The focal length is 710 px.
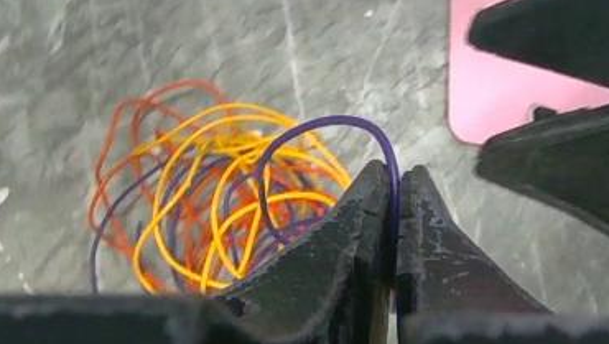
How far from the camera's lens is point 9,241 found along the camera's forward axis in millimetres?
319

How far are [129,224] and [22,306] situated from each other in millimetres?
305

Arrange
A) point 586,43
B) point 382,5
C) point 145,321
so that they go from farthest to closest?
point 382,5 > point 586,43 > point 145,321

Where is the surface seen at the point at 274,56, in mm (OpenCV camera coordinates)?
(-14, -60, 371)

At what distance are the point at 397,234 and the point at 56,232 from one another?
248 mm

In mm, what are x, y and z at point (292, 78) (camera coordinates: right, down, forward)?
(-5, -49, 373)

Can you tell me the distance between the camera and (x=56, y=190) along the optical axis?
0.328 metres

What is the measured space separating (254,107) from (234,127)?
0.046 feet

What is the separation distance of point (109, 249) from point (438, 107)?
18.8cm

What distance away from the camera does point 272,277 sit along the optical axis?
91mm

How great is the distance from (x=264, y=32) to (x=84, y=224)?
0.412 feet

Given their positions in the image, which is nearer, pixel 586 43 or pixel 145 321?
pixel 145 321

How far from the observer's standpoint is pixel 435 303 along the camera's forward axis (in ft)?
0.255

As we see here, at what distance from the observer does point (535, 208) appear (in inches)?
16.41

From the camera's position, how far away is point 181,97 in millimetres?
352

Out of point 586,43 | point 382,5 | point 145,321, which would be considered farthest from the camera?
point 382,5

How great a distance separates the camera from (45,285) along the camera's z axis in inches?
12.68

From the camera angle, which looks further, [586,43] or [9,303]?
[586,43]

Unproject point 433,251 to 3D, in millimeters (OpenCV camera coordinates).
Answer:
(18, 10, 95)

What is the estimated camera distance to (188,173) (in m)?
0.341

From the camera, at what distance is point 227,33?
36.4cm

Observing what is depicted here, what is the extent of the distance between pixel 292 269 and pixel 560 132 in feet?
0.355
